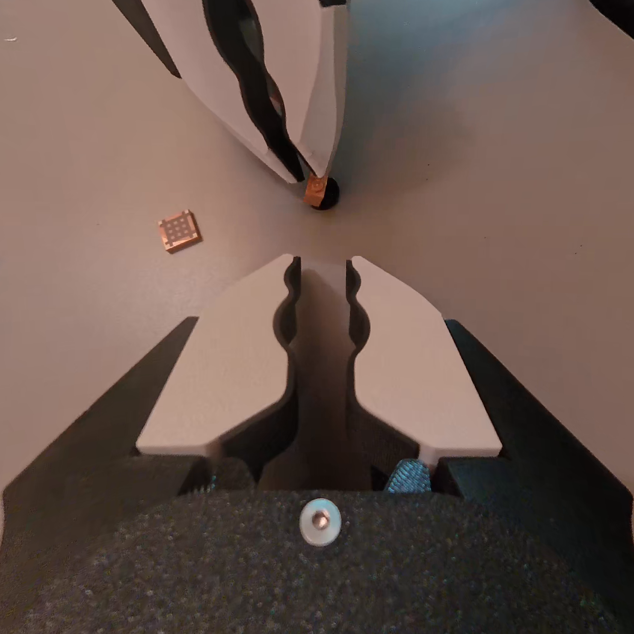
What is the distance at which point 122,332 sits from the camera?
0.153 m

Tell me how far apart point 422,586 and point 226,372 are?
51 millimetres

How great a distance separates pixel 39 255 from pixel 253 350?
145 mm

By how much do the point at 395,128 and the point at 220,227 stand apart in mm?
98

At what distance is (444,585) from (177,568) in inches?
1.34

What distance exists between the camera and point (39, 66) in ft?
0.618

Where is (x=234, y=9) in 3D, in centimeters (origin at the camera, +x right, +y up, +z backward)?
(-2.9, 10.9, -11.2)

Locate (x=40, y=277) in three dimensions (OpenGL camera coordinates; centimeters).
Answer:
(-12.7, 1.9, -16.1)

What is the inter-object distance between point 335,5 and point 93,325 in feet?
0.499

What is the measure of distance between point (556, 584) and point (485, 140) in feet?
0.549

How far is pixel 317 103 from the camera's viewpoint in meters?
0.109

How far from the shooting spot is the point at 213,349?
8.5cm

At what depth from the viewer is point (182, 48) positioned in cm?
11.3

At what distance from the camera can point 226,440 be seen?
0.218ft

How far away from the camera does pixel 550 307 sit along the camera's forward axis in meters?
0.138

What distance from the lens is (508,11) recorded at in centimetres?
16.8

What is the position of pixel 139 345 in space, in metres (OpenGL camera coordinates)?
(-0.076, -0.011, -0.151)

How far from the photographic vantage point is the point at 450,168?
154 millimetres
